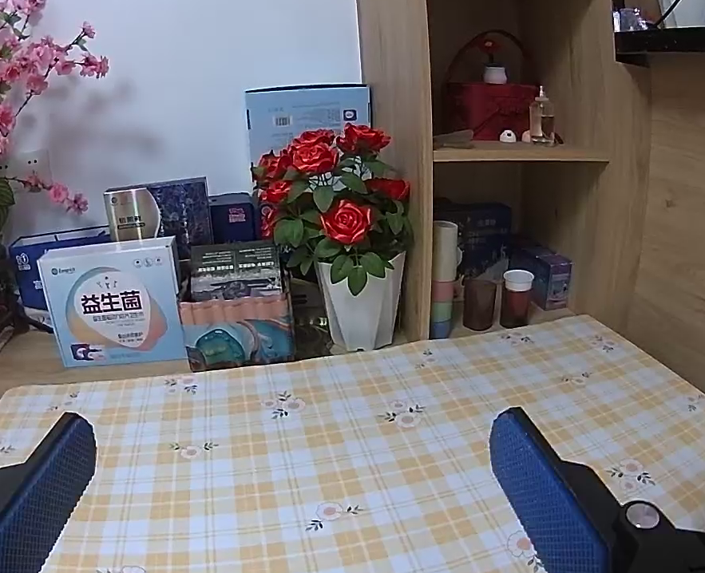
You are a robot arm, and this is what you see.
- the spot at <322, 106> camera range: 1.011 meters
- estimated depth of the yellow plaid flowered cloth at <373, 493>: 0.566 meters
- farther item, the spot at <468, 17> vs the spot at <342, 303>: The spot at <468, 17>
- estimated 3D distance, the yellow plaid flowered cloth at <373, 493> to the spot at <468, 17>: 1.054 meters
